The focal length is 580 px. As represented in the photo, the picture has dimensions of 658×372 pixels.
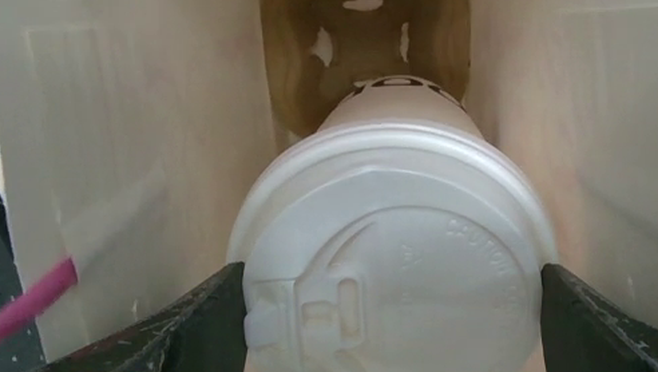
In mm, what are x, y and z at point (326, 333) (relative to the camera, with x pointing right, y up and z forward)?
(0, -36, 144)

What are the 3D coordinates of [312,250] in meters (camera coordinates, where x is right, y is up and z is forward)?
(-0.003, -0.015, 0.137)

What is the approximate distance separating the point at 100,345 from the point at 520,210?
0.09 m

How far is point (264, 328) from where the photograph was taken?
0.14m

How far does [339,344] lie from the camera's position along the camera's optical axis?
14.5 cm

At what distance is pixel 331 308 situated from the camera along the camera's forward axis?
0.465ft

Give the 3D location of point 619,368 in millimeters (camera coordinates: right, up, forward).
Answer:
(46, -29, 85)

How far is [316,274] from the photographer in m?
0.14

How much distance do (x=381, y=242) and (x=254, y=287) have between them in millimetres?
32

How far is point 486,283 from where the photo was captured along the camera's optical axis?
0.14 m

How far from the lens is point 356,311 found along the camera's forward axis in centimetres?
14.2

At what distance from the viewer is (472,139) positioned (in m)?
0.13

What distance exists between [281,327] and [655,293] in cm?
8.7

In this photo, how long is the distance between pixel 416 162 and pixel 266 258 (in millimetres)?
41

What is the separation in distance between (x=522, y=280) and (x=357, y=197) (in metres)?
0.04

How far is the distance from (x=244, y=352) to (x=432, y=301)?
0.04 metres

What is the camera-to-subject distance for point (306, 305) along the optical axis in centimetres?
14.2

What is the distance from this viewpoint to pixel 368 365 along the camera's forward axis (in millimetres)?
147
